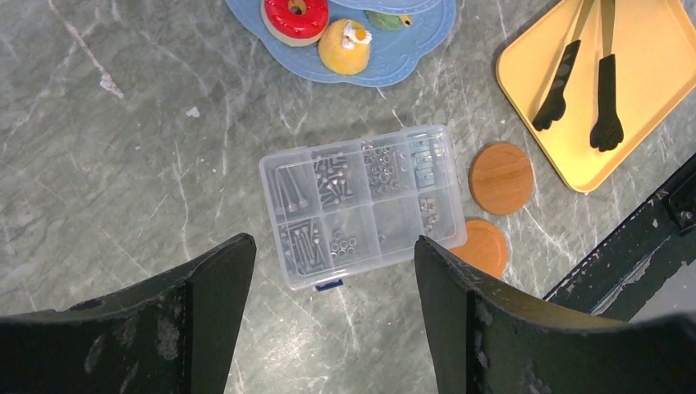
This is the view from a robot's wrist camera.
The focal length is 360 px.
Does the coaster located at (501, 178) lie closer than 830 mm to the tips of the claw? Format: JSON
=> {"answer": true}
